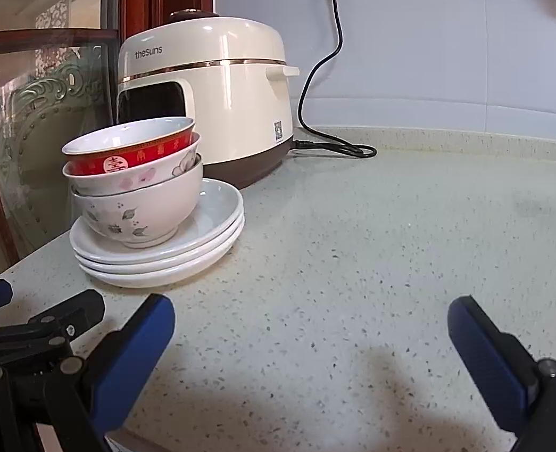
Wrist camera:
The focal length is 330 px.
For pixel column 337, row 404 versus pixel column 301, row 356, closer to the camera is pixel column 337, row 404.
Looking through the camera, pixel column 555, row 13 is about three hundred millimetres away.
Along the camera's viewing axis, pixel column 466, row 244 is two hundred twenty millimetres out.
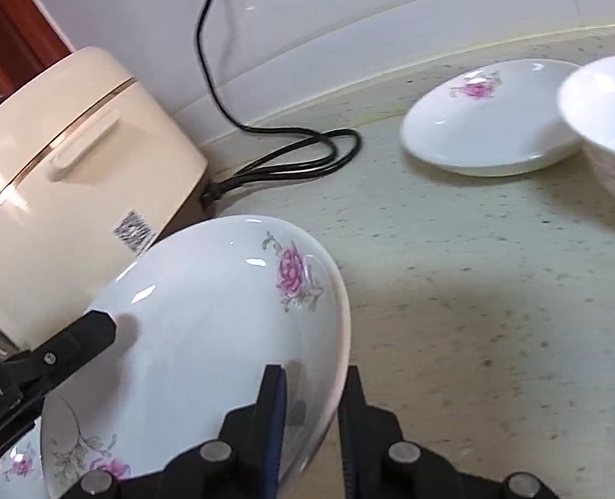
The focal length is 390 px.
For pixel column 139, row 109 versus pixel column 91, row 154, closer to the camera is pixel column 91, row 154.
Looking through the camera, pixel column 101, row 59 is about two hundred fifty-seven millimetres away.
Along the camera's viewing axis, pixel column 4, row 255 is two hundred three millimetres out.
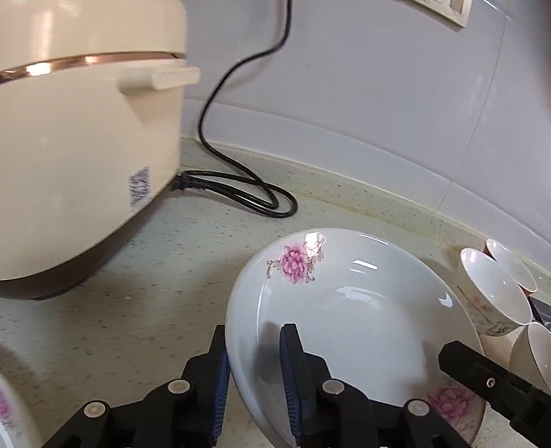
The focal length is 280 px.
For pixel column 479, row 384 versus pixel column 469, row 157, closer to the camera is pixel column 479, row 384.
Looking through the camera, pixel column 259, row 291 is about one hundred thirty-eight millimetres away.
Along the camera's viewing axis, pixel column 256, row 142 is three hundred thirty-one millimetres out.
